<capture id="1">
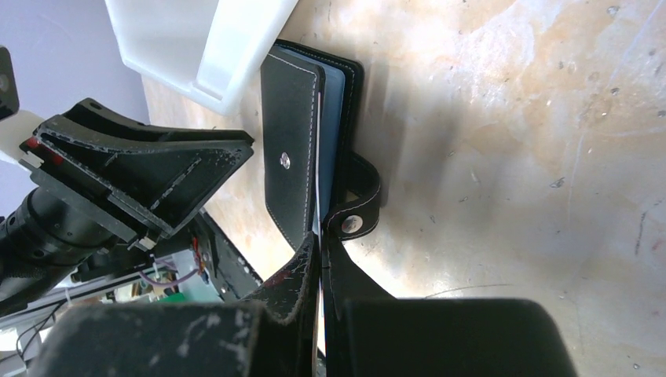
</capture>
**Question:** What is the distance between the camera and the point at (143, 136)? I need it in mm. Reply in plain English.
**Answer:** It's about 245 mm away.

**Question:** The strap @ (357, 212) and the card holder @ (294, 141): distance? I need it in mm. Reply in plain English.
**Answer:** That's roughly 50 mm.

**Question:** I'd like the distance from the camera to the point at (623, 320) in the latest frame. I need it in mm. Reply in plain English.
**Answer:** It's roughly 92 mm from the lens.

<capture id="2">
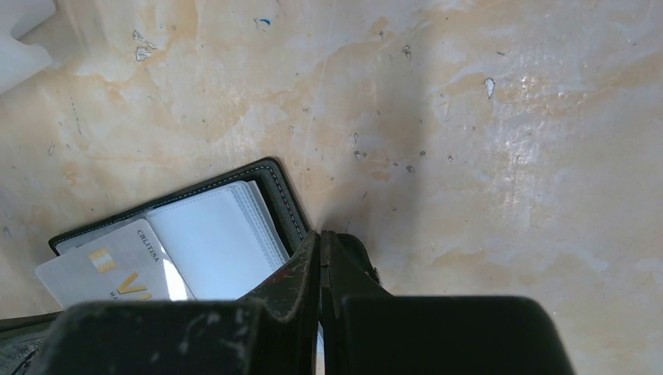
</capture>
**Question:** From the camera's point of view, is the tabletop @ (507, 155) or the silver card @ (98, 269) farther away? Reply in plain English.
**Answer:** The silver card is more distant.

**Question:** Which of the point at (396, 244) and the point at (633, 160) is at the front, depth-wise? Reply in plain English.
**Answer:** It looks like the point at (633, 160) is nearer.

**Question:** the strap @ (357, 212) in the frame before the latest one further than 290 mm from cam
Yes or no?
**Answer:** No.

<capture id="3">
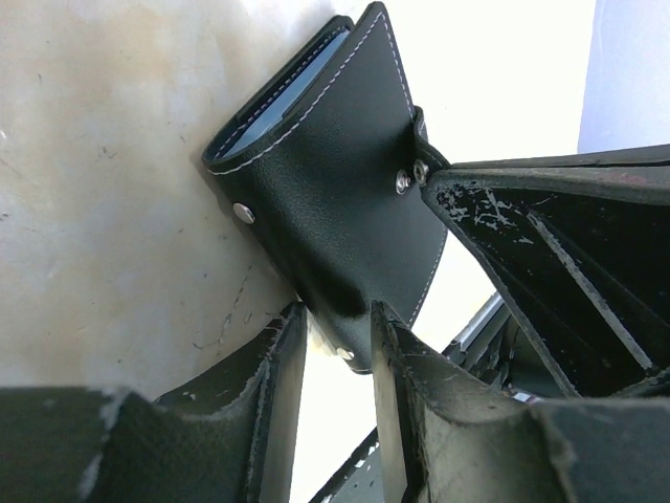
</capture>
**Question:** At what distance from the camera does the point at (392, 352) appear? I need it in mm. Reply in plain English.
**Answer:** It's roughly 100 mm from the lens.

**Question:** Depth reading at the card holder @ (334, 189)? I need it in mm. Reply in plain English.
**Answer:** 132 mm or so.

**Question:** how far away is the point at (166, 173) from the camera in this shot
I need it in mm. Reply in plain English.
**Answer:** 107 mm.

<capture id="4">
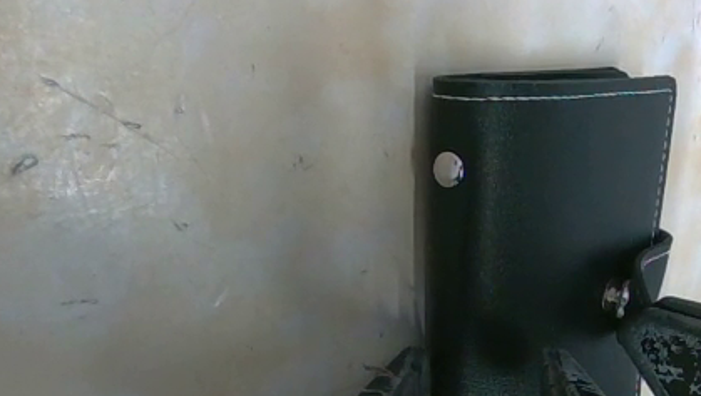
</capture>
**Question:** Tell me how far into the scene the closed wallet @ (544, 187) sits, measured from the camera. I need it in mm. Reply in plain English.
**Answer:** Somewhere near 145 mm.

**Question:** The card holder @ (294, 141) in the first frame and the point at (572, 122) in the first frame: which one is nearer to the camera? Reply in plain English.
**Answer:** The point at (572, 122) in the first frame, I think.

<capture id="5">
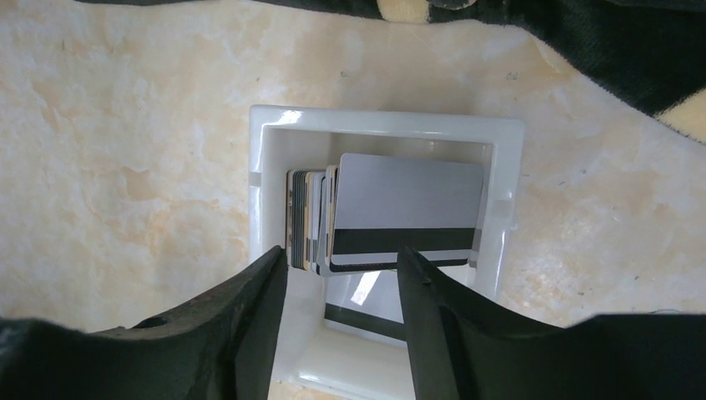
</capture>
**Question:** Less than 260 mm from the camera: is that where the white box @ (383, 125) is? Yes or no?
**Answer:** Yes.

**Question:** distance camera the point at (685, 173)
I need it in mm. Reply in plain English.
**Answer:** It's about 184 mm away.

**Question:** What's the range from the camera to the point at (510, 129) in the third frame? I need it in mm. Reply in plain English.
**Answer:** I'd say 298 mm.

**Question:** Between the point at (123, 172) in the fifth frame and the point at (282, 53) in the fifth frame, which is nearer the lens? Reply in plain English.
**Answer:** The point at (282, 53) in the fifth frame, I think.

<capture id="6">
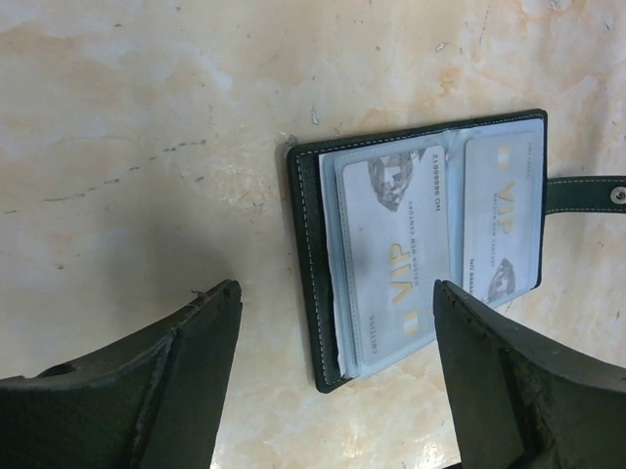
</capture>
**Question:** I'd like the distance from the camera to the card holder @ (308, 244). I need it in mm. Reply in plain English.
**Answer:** 158 mm from the camera.

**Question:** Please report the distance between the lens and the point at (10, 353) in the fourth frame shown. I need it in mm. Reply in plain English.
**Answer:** Its depth is about 101 mm.

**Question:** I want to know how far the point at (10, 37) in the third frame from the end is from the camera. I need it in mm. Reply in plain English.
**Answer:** Its depth is about 96 mm.

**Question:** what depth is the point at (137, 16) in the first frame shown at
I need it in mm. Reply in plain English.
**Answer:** Looks like 199 mm.

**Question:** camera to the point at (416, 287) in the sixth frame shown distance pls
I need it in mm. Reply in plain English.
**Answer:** Close to 185 mm.

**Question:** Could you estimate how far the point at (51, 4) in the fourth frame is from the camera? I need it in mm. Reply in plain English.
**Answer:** It's about 99 mm away.

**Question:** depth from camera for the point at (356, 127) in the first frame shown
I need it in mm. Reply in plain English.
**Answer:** It's about 164 mm away.

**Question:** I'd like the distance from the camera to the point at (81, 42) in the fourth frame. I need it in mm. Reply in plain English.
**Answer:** That's 101 mm.

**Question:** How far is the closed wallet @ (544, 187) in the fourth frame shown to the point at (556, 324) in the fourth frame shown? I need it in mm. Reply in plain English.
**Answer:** It's about 33 mm.

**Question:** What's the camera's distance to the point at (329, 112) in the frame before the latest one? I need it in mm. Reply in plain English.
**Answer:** Its depth is about 160 mm.

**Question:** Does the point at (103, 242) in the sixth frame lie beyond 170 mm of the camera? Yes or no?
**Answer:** No.

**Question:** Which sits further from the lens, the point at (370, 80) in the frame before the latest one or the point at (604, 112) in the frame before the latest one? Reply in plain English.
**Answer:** I'd go with the point at (370, 80) in the frame before the latest one.

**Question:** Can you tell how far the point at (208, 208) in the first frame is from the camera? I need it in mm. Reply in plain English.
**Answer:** 446 mm.

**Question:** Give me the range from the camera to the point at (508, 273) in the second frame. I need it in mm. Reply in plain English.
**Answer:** I'd say 137 mm.

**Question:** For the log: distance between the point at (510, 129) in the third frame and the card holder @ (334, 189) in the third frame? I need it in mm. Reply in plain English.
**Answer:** 212 mm

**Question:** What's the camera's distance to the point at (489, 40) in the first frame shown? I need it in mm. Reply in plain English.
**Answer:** It's about 103 mm away.

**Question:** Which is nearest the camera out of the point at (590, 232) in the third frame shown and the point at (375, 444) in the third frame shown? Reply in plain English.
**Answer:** Should be the point at (590, 232) in the third frame shown.

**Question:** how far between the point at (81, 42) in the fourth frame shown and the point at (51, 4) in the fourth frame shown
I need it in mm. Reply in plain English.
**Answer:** 5 mm

